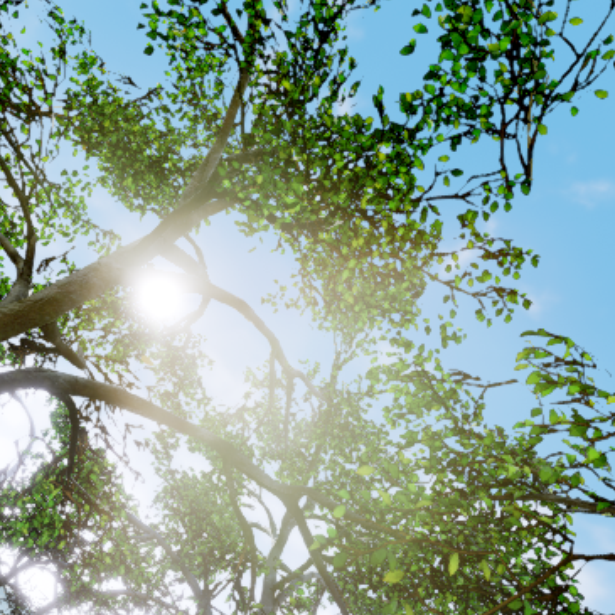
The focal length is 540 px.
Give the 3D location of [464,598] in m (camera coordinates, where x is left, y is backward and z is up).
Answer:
(-1.99, -6.72, -3.78)

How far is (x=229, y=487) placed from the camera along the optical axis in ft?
20.8

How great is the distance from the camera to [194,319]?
1380cm

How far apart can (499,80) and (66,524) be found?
8.78 m

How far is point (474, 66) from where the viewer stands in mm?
5389

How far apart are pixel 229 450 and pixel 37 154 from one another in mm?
4982

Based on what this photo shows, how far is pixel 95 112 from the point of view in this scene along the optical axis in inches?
435

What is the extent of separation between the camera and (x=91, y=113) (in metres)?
11.1

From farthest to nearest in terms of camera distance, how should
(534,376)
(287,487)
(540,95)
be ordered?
(287,487) > (540,95) > (534,376)

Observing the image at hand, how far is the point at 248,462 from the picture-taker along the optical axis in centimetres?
664

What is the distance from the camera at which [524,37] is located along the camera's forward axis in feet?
16.6

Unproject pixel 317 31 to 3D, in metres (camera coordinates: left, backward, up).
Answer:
(-0.05, -6.26, 2.87)

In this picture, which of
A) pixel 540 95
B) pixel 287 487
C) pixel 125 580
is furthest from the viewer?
pixel 125 580

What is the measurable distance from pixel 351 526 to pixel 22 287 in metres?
10.2

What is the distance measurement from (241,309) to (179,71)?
4.85 metres

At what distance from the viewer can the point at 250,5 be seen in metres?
7.87

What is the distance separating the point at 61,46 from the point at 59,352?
4.51 meters

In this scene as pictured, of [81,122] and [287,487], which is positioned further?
[81,122]

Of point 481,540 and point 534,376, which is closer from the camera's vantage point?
point 534,376

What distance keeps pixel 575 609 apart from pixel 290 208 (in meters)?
4.06

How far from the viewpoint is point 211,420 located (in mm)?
15595

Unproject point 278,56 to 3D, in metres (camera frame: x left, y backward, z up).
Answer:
(0.47, -7.95, 3.35)

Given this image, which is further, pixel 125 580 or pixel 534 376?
pixel 125 580
